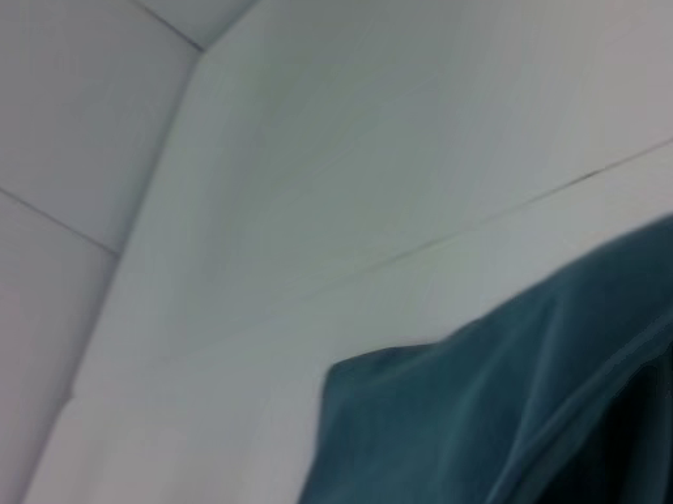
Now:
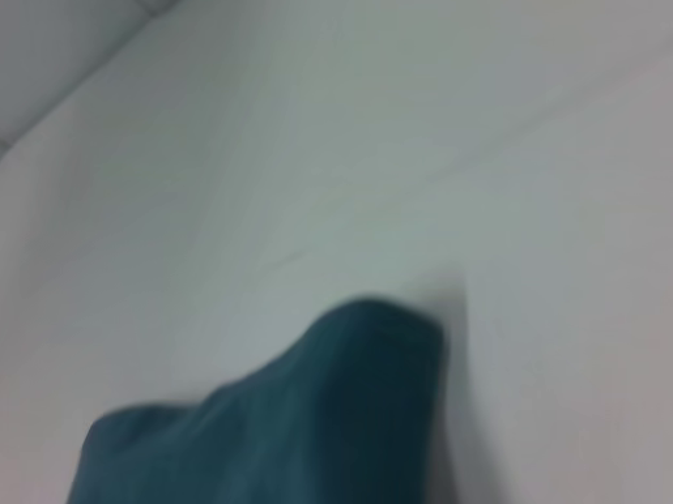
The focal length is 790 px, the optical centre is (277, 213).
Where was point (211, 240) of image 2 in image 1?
[459, 154]
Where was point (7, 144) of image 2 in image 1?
[201, 48]
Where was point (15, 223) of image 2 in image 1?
[217, 131]
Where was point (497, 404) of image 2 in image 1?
out of view
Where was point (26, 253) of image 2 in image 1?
[233, 162]
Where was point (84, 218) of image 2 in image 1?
[295, 126]
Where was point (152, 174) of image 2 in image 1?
[373, 78]
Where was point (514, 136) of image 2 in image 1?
out of view
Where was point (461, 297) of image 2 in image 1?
out of view
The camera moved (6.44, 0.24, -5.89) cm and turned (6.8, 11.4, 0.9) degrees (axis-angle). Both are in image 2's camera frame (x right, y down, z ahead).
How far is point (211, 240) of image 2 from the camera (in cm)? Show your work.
Match in image 1: (459, 154)
Lens distortion: small
Corrected for the turn = (459, 154) rotated by (-6.8, -11.4, -0.9) degrees = (298, 247)
Parallax in x = 298 - 211 = 87 px
Pixels from centre = 298 - 277 = 21 px
Depth = (focal length * move right - pixels from centre * move ahead) / parallax = (790 * 6.44 - 21 * (-5.89)) / 87 = (5087.6 - (-123.69)) / 87 = 5211.29 / 87 = 59.9 cm
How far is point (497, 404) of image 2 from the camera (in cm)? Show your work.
Match in image 1: out of view, so can't triangulate
Depth ~ 33.4 cm
